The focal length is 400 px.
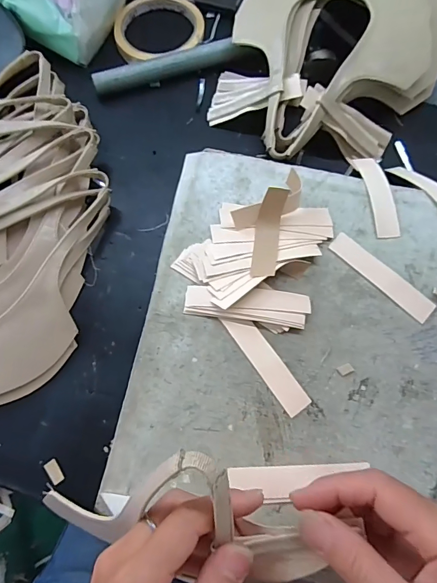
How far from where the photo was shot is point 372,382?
11.67 inches

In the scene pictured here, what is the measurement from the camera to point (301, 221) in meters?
0.332

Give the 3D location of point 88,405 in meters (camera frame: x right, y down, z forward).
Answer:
(-0.100, 0.087, 0.300)

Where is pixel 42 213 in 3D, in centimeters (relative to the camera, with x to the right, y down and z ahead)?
(-14.7, -6.5, 32.6)

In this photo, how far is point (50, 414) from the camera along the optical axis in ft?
0.975

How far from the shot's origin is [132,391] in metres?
0.283

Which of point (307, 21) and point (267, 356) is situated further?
point (307, 21)

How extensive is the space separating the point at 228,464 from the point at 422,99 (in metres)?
0.378

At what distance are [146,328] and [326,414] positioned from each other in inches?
5.54

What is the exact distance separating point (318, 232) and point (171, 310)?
13.2cm

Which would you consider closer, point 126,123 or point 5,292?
point 5,292

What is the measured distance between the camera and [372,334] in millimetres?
308

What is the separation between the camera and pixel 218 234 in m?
0.326

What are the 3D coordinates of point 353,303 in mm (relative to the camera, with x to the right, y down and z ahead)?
(101, 9, 315)

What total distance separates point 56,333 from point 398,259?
10.72 inches

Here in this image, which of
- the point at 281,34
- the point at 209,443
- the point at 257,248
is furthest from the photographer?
the point at 281,34

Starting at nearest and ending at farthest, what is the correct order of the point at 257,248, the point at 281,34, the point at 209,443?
1. the point at 209,443
2. the point at 257,248
3. the point at 281,34

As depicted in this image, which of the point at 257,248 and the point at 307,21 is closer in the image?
the point at 257,248

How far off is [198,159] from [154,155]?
5.8 centimetres

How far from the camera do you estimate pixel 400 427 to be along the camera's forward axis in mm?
287

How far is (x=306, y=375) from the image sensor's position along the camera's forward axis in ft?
0.966

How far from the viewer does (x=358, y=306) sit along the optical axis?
0.315 m

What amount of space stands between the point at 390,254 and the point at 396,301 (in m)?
0.039
